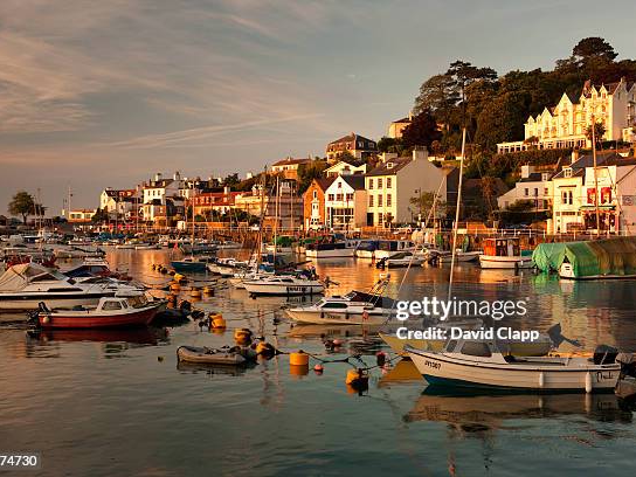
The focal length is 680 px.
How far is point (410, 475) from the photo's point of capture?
835 inches

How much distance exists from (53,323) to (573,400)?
107 ft

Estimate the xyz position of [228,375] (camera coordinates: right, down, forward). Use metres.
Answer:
(-4.27, 6.56, 32.69)

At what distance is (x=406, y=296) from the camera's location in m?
61.7

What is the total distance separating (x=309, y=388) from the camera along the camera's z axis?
3037cm

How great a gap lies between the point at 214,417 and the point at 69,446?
5.40 metres

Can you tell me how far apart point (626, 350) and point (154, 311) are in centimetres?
2942

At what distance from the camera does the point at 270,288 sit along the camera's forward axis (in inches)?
2442

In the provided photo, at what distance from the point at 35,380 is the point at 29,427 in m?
7.35

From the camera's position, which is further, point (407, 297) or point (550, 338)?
point (407, 297)

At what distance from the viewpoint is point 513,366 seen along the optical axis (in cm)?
2834

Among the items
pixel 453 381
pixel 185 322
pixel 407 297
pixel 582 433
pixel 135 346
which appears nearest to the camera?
pixel 582 433

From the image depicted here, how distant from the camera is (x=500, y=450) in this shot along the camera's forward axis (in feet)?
76.1

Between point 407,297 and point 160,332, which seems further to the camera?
point 407,297

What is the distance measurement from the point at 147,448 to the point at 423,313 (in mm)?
20505

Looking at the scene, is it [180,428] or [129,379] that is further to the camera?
[129,379]

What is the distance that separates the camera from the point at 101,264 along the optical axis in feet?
262

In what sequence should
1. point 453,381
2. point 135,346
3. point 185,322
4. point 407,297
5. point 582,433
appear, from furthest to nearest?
point 407,297, point 185,322, point 135,346, point 453,381, point 582,433

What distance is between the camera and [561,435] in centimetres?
2447

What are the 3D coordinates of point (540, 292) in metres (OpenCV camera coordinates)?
(21.39, 5.23, 65.75)

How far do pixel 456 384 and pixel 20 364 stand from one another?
2235cm

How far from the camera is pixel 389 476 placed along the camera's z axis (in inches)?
829

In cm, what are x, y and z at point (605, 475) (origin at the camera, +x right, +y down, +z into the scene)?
(890, 735, 2123)
